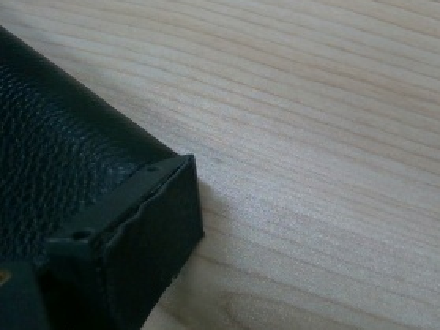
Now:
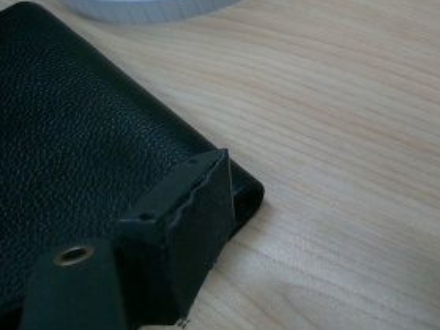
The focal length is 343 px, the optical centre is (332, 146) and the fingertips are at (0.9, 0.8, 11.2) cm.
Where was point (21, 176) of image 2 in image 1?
out of view
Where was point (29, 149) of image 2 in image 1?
out of view
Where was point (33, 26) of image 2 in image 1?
out of view
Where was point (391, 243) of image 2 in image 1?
[369, 224]
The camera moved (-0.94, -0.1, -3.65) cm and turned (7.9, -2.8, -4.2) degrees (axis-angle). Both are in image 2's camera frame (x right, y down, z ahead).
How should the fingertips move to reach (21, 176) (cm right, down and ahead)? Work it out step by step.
Same point in image 1: out of view, so can't triangulate
Estimated depth: about 12.7 cm
Right of the camera = (x - centre x) * depth / focal length = (21 - 332) * 12.7 / 343 = -11.5 cm
Down from the camera = (y - centre y) * depth / focal length = (176 - 146) * 12.7 / 343 = 1.1 cm
From the fingertips = (right, down, depth) - fingertips = (-11.5, 1.1, 12.7) - (0.9, 0.8, 11.2) = (-12.4, 0.3, 1.5) cm
If I closed now, would that point be between the fingertips? no
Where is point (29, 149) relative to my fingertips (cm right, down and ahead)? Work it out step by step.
Same point in image 1: out of view, so can't triangulate
Estimated depth: about 13.3 cm
Right of the camera: about -11.9 cm
Down from the camera: about 0.1 cm
From the fingertips = (right, down, depth) - fingertips = (-11.9, 0.1, 13.3) - (0.9, 0.8, 11.2) = (-12.8, -0.7, 2.1) cm
If I closed now, would that point be between the fingertips? no
